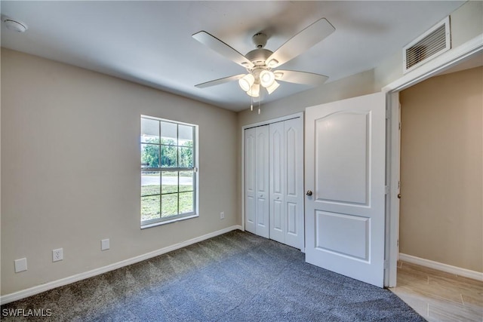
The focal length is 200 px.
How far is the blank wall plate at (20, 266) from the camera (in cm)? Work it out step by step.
Endpoints: (20, 258), (20, 272)
Actual size ≈ 13.1 cm
Size in pixels = 272 − 258 = 14 px
Depth = focal length × actual size / size in pixels = 200 × 13.1 / 14 = 187.1 cm
